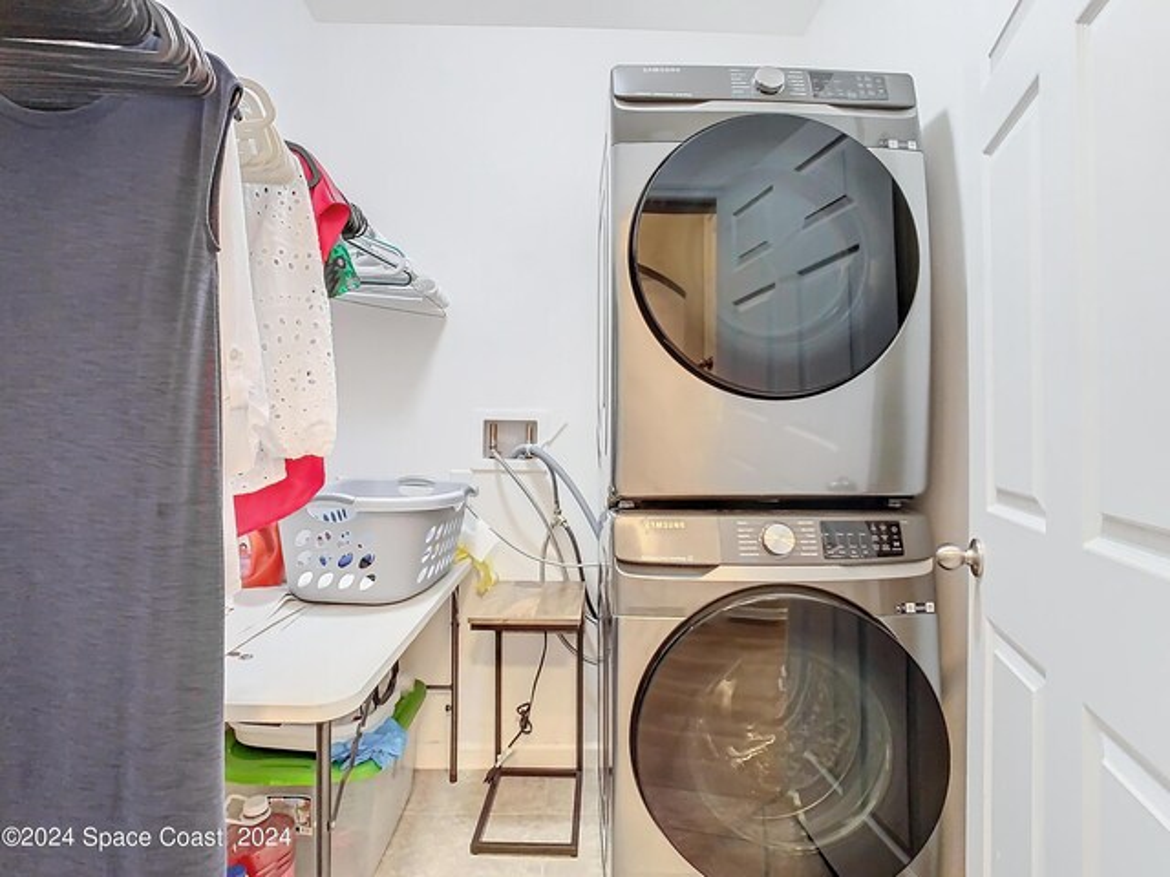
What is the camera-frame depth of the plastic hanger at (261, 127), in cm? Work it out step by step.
Opposite edges: (254, 81), (269, 185)
Actual span across the line of sight ≈ 14.6 cm
Apparent span = √((269 - 254)² + (185 - 81)²) = 105 px
Focal length ≈ 620 px
Depth = focal length · actual span / apparent span = 620 · 14.6 / 105 = 86.2 cm
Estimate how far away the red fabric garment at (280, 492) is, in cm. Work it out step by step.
Opposite edges: (235, 526), (325, 464)
Actual span across the line of sight ≈ 17.8 cm
Apparent span = √((325 - 235)² + (526 - 464)²) = 109 px
Depth = focal length · actual span / apparent span = 620 · 17.8 / 109 = 101.2 cm
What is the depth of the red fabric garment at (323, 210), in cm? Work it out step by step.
Opposite edges: (293, 143), (326, 261)
Actual span across the line of sight ≈ 21.8 cm
Apparent span = √((326 - 293)² + (261 - 143)²) = 123 px
Depth = focal length · actual span / apparent span = 620 · 21.8 / 123 = 109.9 cm
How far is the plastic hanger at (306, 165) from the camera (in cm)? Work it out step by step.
Opposite edges: (286, 140), (313, 187)
Actual span across the line of sight ≈ 9.7 cm
Apparent span = √((313 - 286)² + (187 - 140)²) = 54 px
Depth = focal length · actual span / apparent span = 620 · 9.7 / 54 = 111.4 cm
